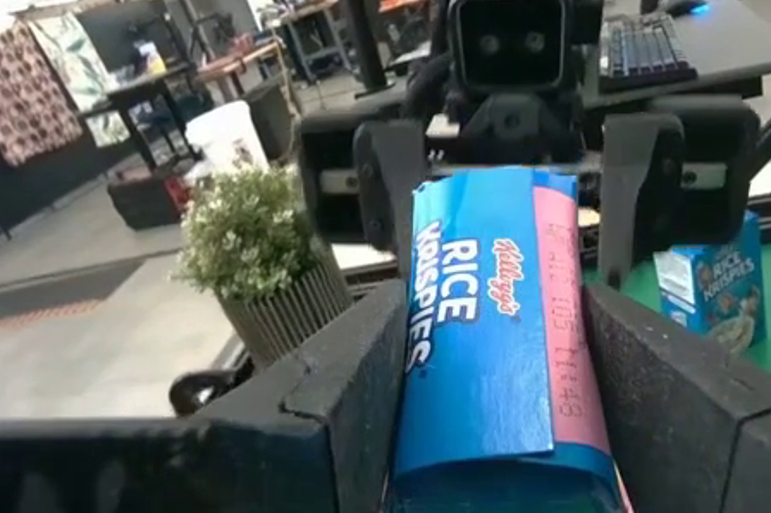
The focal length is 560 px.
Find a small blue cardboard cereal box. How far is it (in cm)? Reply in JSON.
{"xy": [708, 274], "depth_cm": 41.6}
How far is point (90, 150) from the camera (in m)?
5.59
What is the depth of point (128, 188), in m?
3.85
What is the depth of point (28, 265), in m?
3.96
